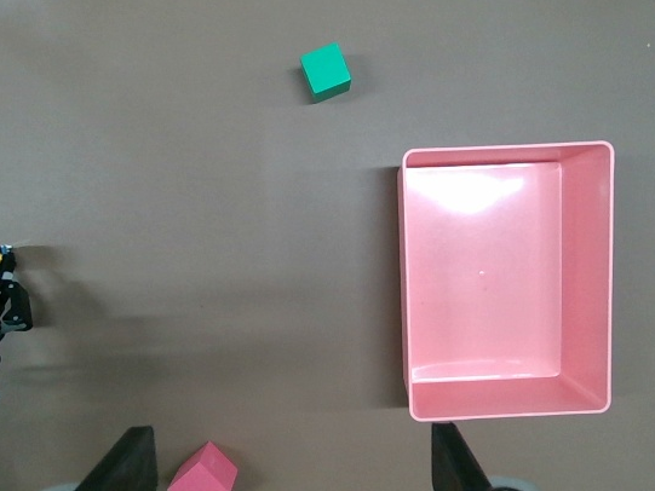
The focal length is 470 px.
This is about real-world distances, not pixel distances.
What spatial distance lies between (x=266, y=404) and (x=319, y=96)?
424 mm

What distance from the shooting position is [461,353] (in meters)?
0.645

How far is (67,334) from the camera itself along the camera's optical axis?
647 mm

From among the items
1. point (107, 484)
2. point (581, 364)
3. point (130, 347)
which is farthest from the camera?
point (130, 347)

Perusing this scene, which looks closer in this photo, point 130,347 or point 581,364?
point 581,364

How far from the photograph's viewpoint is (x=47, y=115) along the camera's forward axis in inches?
24.76

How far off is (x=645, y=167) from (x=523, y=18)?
0.843ft

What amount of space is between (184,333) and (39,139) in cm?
32.7

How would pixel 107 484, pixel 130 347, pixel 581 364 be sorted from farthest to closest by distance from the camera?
pixel 130 347
pixel 581 364
pixel 107 484

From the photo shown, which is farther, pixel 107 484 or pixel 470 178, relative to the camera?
pixel 470 178

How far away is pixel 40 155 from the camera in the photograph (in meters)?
0.632

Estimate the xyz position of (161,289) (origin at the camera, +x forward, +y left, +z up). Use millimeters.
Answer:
(643, 229, -61)

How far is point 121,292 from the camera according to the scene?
0.643 m

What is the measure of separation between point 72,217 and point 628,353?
79.3cm

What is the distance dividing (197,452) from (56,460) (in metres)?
0.213

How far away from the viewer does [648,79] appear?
621 millimetres

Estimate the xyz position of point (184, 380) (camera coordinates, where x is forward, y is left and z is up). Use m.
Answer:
(0.650, 0.201, -0.190)

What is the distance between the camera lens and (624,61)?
0.620 m

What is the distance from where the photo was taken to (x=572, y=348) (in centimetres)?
61.9

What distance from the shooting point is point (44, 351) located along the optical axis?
64.9 centimetres

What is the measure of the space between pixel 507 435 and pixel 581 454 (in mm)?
110

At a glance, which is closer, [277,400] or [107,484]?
[107,484]

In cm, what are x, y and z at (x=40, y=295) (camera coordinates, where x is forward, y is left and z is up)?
(64.4, 40.0, -7.0)
